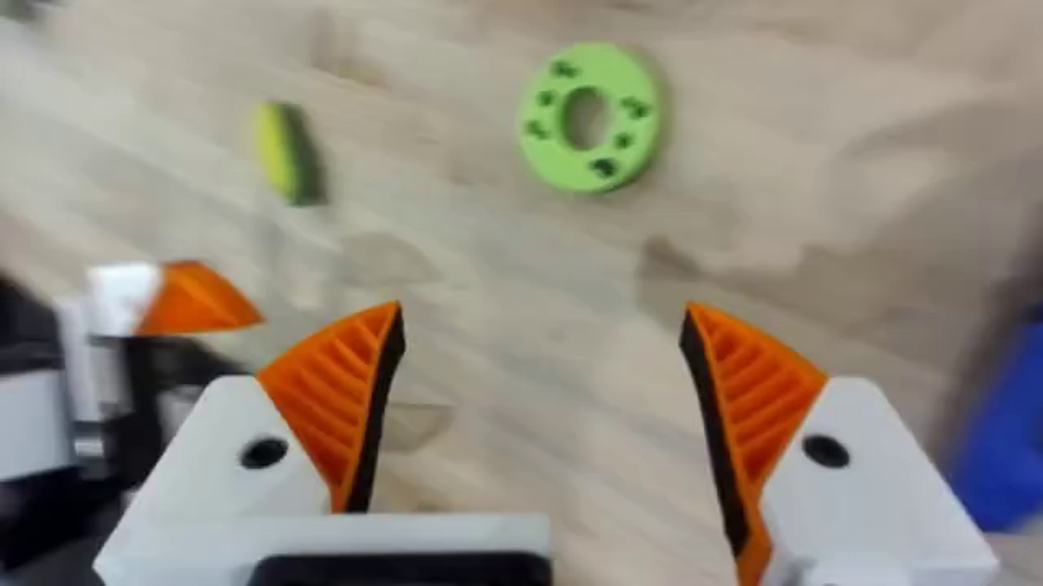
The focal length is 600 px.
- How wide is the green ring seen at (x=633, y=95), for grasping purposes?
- around 9 cm
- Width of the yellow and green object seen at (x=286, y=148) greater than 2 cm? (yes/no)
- yes
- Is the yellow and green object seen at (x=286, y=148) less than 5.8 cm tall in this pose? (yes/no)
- yes
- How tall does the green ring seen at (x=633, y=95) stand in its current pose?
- around 2 cm
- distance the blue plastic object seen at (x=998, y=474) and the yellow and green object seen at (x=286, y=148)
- around 49 cm
